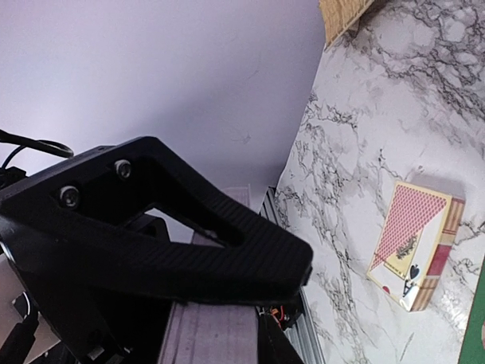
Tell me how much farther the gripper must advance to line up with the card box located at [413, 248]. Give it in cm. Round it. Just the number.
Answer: 7
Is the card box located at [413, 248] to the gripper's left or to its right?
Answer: right
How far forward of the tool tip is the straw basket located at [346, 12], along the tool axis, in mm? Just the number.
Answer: 331
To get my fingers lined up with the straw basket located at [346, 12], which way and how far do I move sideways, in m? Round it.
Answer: 0.18 right
